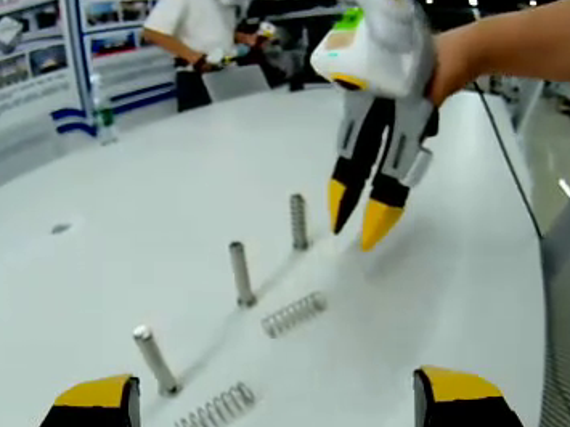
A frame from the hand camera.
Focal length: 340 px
What's the z-distance of the person located at x=203, y=20 from the camera? No need to be exact. Don't use digits. one hundred thirty-three centimetres
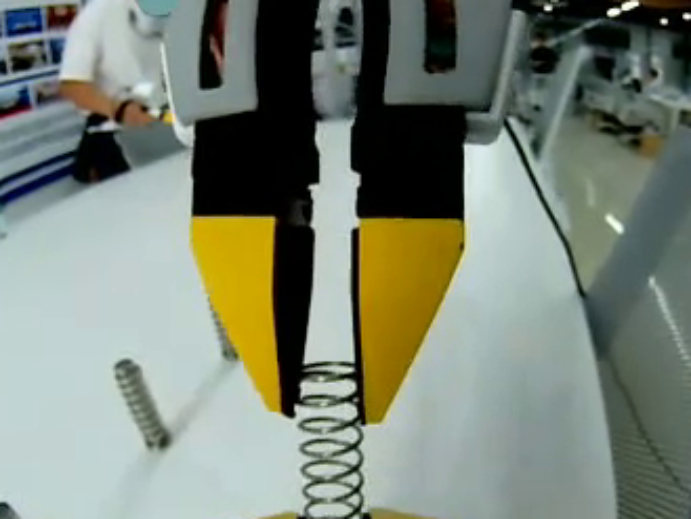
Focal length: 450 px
What's the z-distance of the surface at x=162, y=303 from the camera? No need to be exact. Don't use digits. thirty-nine centimetres
